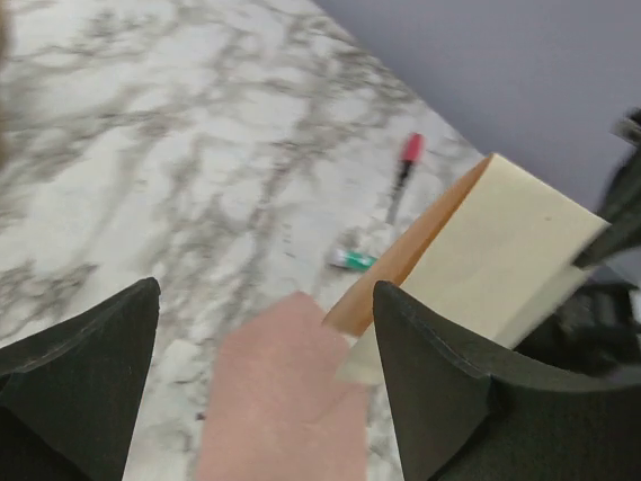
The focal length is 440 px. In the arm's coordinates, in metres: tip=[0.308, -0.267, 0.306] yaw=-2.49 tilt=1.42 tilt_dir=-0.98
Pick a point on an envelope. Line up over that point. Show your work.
Envelope: pixel (282, 410)
Going straight down, the gripper lands at: (161, 414)
Offset right in the image ≈ 0.112 m
Offset up in the image ≈ 0.009 m
Image right, in the arm's axes = (cos(yaw), sin(yaw)) = (cos(-2.49), sin(-2.49)) = (-0.795, -0.606)
Image up, in the arm's axes = (-sin(yaw), cos(yaw)) = (0.606, -0.795)
Move = offset right · image right + offset up · image up = 0.112 · (-0.795, -0.606) + 0.009 · (0.606, -0.795) = (-0.084, -0.075) m
Target = tip + move = (0.308, -0.267) + (-0.084, -0.075) = (0.224, -0.342) m
Length of the move = √((-0.084)² + (-0.075)²) = 0.113 m
Already lined up (within 0.02 m)? 0.113 ≥ 0.02, so no
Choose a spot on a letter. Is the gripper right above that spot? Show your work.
Letter: pixel (497, 251)
Going straight down, the gripper lands at: (161, 414)
Offset right in the image ≈ 0.097 m
Offset up in the image ≈ 0.027 m
Image right, in the arm's axes = (cos(yaw), sin(yaw)) = (cos(-2.49), sin(-2.49)) = (-0.795, -0.606)
Image up, in the arm's axes = (-sin(yaw), cos(yaw)) = (0.606, -0.795)
Move = offset right · image right + offset up · image up = 0.097 · (-0.795, -0.606) + 0.027 · (0.606, -0.795) = (-0.061, -0.080) m
Target = tip + move = (0.308, -0.267) + (-0.061, -0.080) = (0.247, -0.347) m
Length of the move = √((-0.061)² + (-0.080)²) = 0.101 m
Lined up (within 0.02 m)? 0.101 ≥ 0.02, so no
